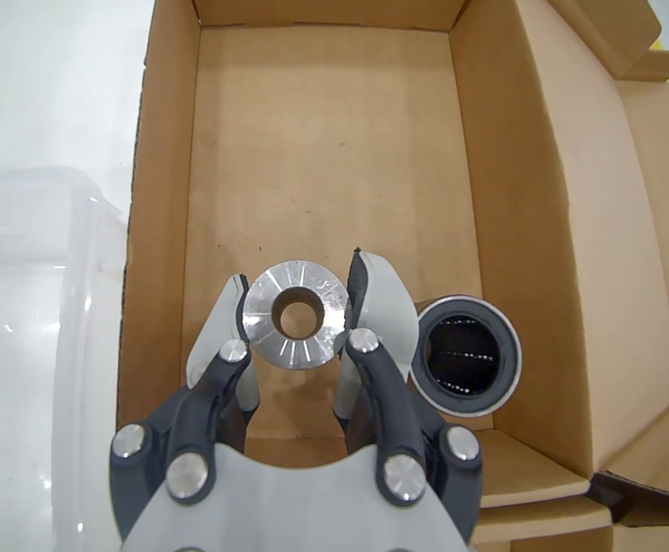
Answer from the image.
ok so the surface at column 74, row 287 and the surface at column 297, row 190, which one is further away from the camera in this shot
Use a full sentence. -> In terms of distance to the camera, between the surface at column 74, row 287 and the surface at column 297, row 190 the larger belongs to the surface at column 297, row 190.
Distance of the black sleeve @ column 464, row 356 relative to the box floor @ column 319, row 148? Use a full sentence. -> The direct distance between the box floor @ column 319, row 148 and the black sleeve @ column 464, row 356 works out to 164 mm.
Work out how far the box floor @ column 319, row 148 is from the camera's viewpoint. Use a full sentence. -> The box floor @ column 319, row 148 sits 209 mm from the camera.
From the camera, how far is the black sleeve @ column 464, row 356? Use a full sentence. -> From the lens, the black sleeve @ column 464, row 356 is about 139 mm away.
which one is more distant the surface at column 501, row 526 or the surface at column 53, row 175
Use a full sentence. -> Between the surface at column 53, row 175 and the surface at column 501, row 526, the one that lies farther from the camera is the surface at column 501, row 526.
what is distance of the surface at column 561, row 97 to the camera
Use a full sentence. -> The surface at column 561, row 97 lies at roughly 169 mm from the camera.
